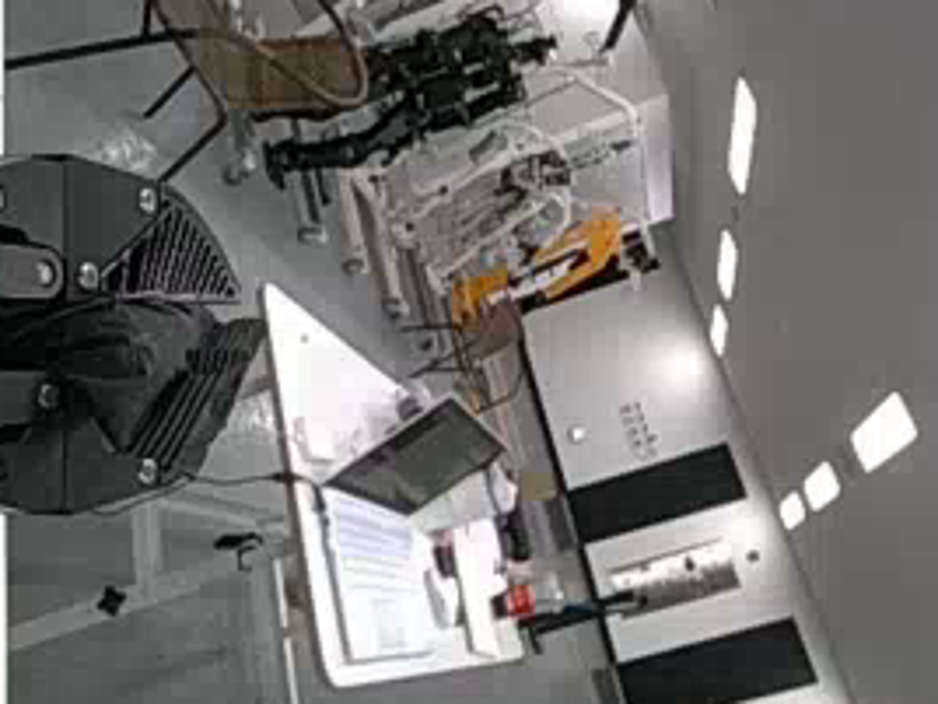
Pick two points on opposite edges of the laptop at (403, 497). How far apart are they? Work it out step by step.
Real size: about 35.9 cm
Edge pixels: (347, 651), (439, 401)
Size in pixels = sqrt((439 - 347)^2 + (651 - 401)^2) = 266 px
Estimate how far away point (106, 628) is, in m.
1.569
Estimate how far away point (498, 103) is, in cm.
335.5
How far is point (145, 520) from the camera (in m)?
1.214
